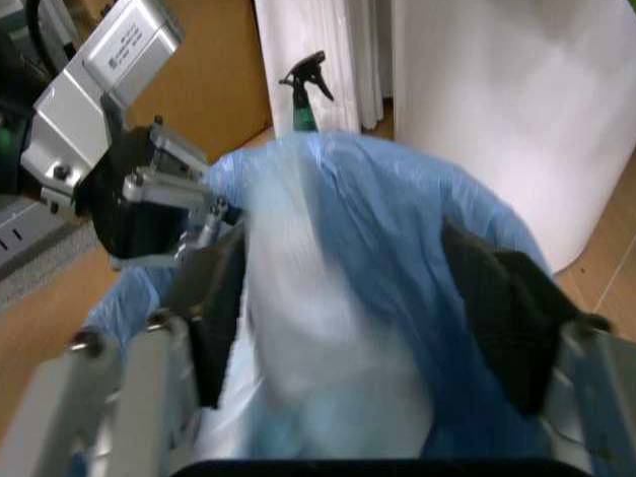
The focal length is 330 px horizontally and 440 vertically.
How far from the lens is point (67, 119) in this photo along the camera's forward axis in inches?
5.57

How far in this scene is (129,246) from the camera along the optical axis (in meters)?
0.155

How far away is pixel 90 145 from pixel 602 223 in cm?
75.6

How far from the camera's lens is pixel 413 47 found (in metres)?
0.449

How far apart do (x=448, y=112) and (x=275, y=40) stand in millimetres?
402

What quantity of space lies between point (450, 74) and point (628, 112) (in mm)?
200

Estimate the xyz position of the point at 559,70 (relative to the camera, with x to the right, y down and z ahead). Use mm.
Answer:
(258, -134, 347)

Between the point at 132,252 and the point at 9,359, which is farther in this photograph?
the point at 9,359

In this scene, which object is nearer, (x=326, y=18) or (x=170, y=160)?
(x=170, y=160)

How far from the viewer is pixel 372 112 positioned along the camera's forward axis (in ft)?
2.677

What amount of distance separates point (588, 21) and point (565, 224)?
224 millimetres

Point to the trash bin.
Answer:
(397, 298)

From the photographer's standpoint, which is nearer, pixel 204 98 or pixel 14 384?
pixel 14 384

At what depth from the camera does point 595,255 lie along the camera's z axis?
1.813 ft

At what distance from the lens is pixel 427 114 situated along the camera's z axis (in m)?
0.466

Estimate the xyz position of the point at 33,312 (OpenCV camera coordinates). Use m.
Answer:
(-0.626, 0.121, 0.693)

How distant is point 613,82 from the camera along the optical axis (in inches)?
13.78

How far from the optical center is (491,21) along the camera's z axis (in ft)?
1.150
